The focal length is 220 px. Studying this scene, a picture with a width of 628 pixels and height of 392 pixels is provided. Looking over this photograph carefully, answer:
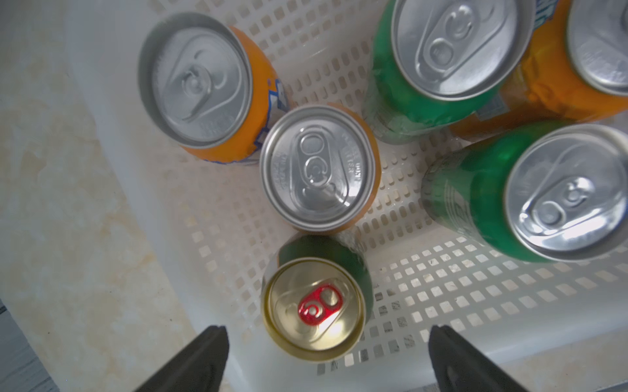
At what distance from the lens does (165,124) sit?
10.5 cm

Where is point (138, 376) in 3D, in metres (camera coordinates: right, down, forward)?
(-0.235, 0.208, 0.282)

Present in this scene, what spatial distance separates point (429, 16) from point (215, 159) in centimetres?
11.4

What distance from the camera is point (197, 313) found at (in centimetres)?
13.6

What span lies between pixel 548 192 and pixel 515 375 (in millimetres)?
247

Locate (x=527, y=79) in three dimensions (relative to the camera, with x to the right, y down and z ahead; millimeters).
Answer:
(94, -53, 99)

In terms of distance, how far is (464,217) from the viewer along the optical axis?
0.12m

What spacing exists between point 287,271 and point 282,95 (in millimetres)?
90

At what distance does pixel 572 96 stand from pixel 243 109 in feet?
0.46

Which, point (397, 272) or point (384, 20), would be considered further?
point (397, 272)

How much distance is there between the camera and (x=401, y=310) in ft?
0.53

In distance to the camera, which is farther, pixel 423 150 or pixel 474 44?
pixel 423 150

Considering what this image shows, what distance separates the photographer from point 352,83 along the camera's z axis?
7.80 inches

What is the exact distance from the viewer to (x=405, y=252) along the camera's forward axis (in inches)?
8.35

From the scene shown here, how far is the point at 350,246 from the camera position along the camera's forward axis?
126 mm

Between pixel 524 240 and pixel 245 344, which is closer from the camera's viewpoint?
pixel 524 240

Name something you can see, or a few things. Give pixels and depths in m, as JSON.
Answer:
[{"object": "orange can", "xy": [320, 166], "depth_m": 0.102}, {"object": "gold-topped green can", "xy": [312, 308], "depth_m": 0.111}]

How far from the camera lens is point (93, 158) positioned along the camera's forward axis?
24.2 centimetres
